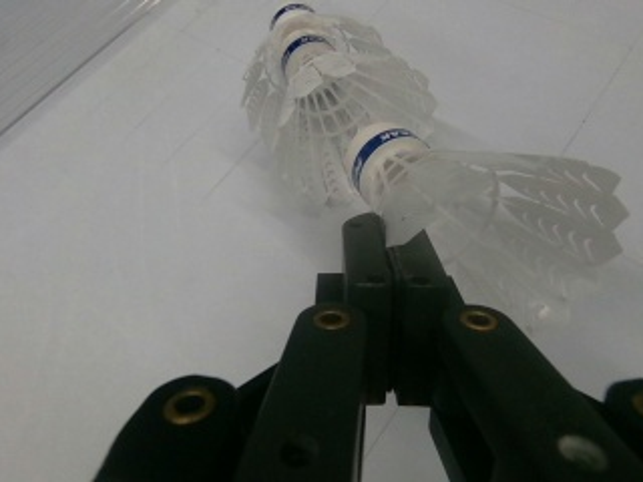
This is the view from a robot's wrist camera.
- measured depth of the spot at (609, 143): 18 cm.
- distance from camera to the spot at (619, 53): 20 cm.
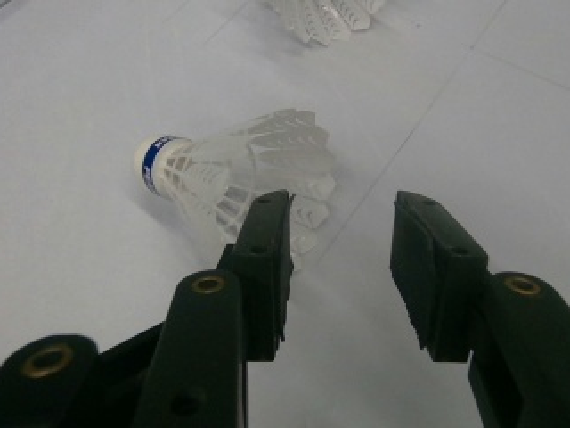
- measured depth of the spot at (483, 189): 16 cm.
- distance from camera to the spot at (259, 386): 14 cm.
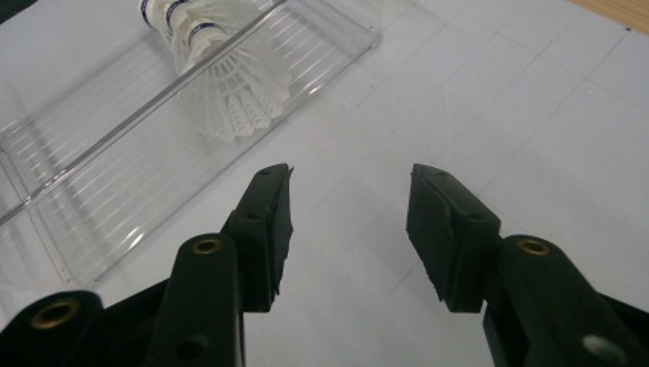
- measured depth of the spot at (424, 194): 9 cm.
- distance from camera to the spot at (280, 90): 22 cm.
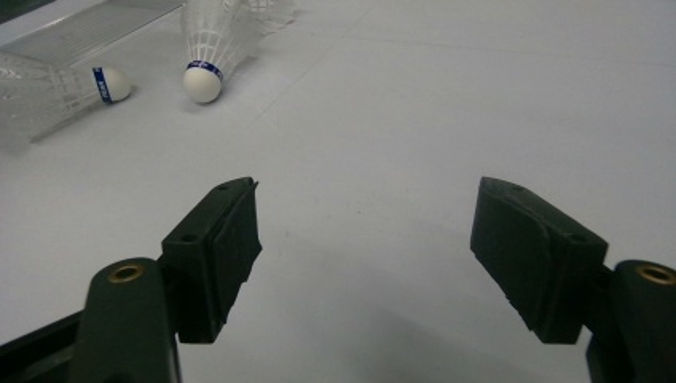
- measured depth of the spot at (230, 88): 26 cm.
- distance from camera to the spot at (662, 233): 14 cm.
